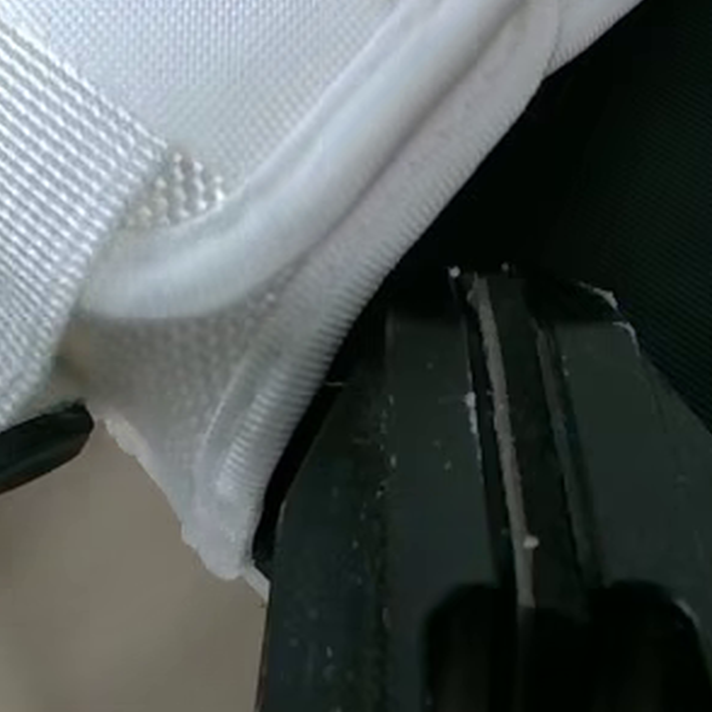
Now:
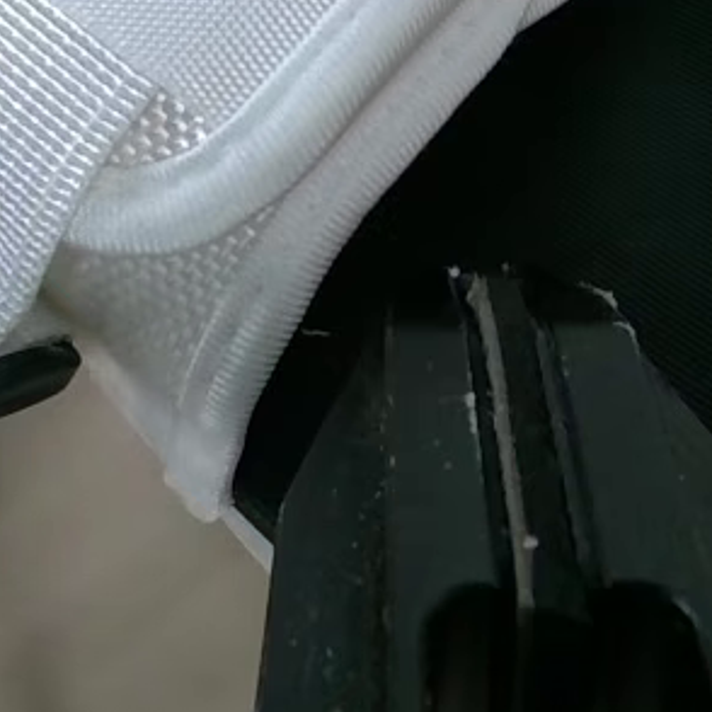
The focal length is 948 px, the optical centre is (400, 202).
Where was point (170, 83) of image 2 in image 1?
[188, 142]
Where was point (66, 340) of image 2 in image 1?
[79, 405]
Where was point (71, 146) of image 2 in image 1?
[84, 210]
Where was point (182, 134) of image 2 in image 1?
[201, 194]
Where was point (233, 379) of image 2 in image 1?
[261, 442]
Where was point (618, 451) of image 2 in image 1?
on the gripper
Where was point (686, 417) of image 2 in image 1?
on the gripper
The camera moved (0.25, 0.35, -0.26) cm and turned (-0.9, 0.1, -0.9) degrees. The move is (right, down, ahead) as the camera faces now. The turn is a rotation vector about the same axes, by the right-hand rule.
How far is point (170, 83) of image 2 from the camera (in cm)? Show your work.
Same point in image 1: (188, 142)
Lens distortion: small
Corrected for the turn = (188, 142) rotated by (0.9, -0.1, 0.9) degrees = (187, 124)
Parallax in y = 124 − 83 = 41 px
Pixels from centre = 124 − 202 = -78 px
Depth = (focal length × move down − pixels from centre × move ahead) ÷ parallax = (948 × 0.35 − (-78) × (-0.26)) ÷ 41 = (331.8 − 20.28) ÷ 41 = 311.52 ÷ 41 = 7.6 cm
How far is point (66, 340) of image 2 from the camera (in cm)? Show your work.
Same point in image 1: (79, 405)
Lens distortion: small
Corrected for the turn = (79, 405) rotated by (0.9, -0.1, 0.9) degrees = (75, 385)
Parallax in y = 385 − 340 = 45 px
Pixels from centre = 385 − 202 = 183 px
Depth = (focal length × move down − pixels from centre × move ahead) ÷ parallax = (948 × 0.35 − 183 × (-0.26)) ÷ 45 = (331.8 − (-47.58)) ÷ 45 = 379.38 ÷ 45 = 8.4 cm
